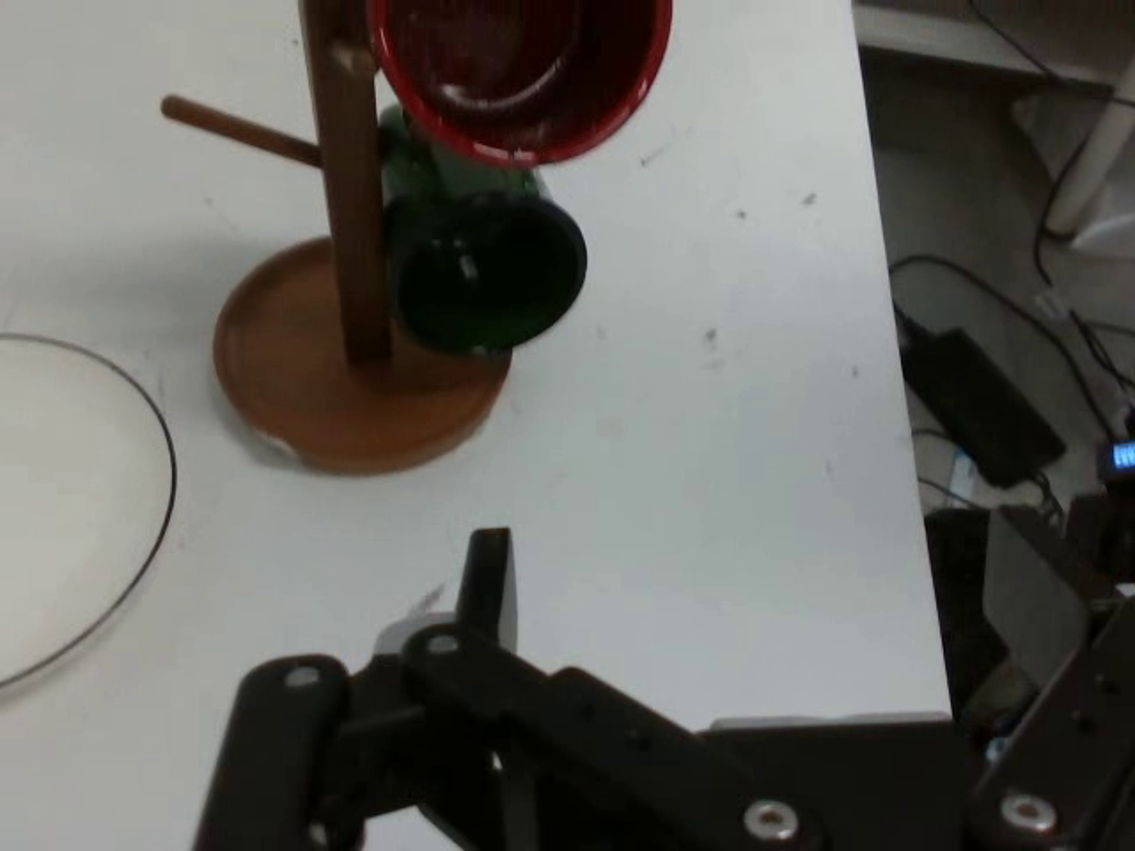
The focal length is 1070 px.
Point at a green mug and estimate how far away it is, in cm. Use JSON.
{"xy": [486, 261], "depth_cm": 51.9}
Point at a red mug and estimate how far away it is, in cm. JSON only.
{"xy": [525, 84], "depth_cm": 42.6}
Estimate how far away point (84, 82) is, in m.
0.640
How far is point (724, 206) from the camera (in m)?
0.648
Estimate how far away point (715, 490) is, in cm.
53.4
